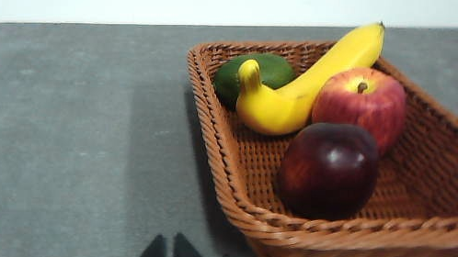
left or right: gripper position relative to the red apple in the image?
Left.

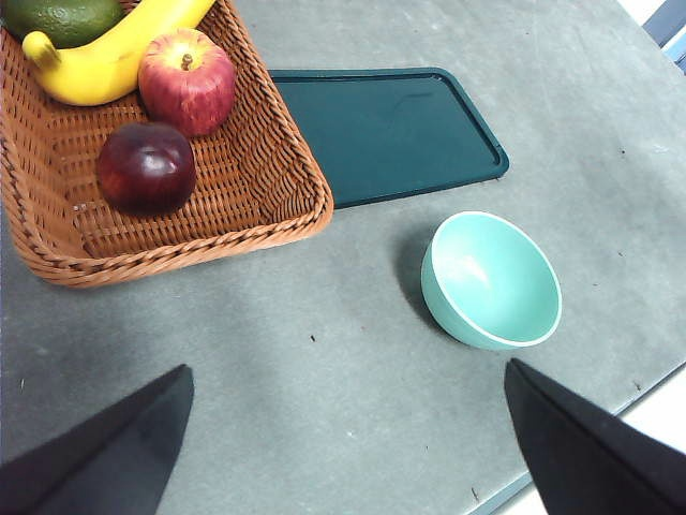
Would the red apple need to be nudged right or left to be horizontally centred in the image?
Right.

